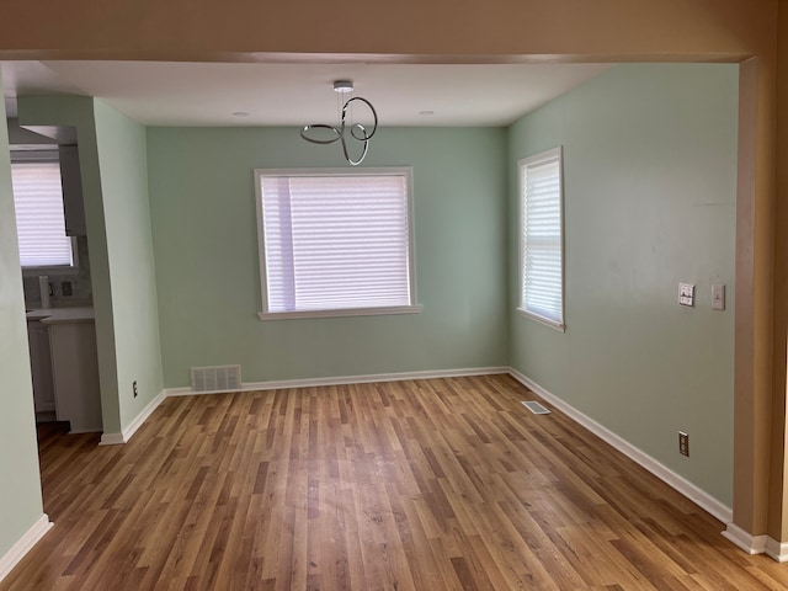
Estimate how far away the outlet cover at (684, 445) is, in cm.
311.9
